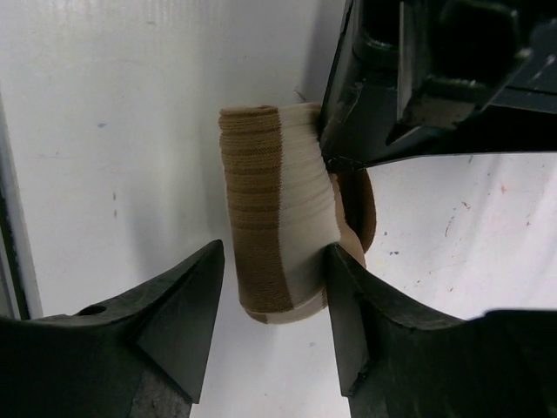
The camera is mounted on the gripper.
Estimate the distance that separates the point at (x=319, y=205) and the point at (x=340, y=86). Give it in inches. 2.2 inches
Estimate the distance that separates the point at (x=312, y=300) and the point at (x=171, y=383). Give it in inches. 2.6 inches
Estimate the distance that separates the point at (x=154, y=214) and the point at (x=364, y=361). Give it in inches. 4.4 inches
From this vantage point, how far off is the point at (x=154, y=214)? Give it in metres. 0.149 metres
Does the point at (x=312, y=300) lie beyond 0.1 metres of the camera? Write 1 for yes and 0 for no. 1
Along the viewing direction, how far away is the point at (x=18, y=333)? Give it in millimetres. 41 millimetres
